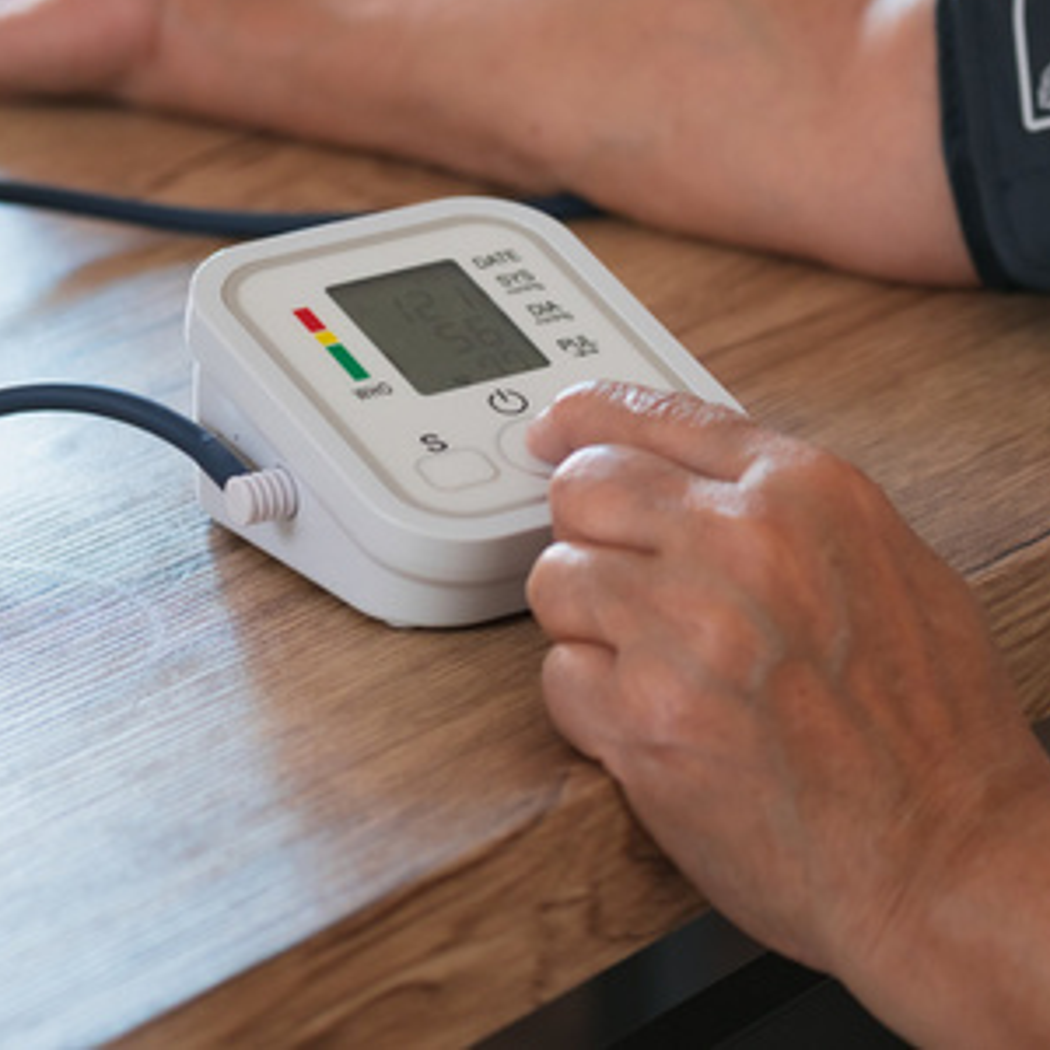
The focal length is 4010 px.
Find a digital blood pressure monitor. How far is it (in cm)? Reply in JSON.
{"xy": [407, 397], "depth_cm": 93.2}
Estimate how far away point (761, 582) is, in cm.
88.3
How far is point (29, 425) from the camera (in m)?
0.980
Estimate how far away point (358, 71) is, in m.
1.137
